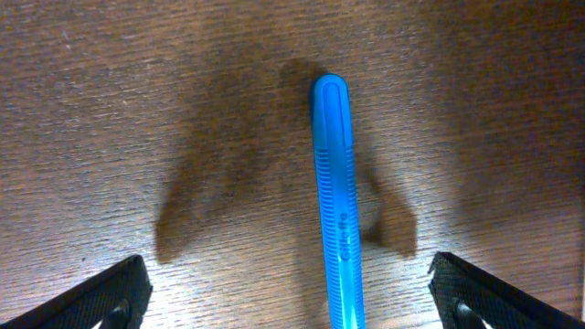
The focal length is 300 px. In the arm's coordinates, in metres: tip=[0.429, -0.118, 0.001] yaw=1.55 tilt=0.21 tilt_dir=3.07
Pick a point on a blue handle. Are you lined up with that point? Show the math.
Blue handle: at (335, 201)
Going straight down, the gripper lands at: (290, 254)
Offset right in the image: about 0.012 m
Offset up in the image: about 0.025 m
Image right, in the arm's axes = (cos(yaw), sin(yaw)) = (cos(1.55), sin(1.55)) = (0.021, 1.000)
Image up, in the arm's axes = (-sin(yaw), cos(yaw)) = (-1.000, 0.021)
Move = offset right * image right + offset up * image up = 0.012 * (0.021, 1.000) + 0.025 * (-1.000, 0.021) = (-0.025, 0.013) m
Target = tip + move = (0.429, -0.118) + (-0.025, 0.013) = (0.404, -0.105) m
Distance to move = sqrt((-0.025)^2 + 0.013^2) = 0.028 m
Lined up (within 0.02 m)? 0.028 >= 0.02, so no
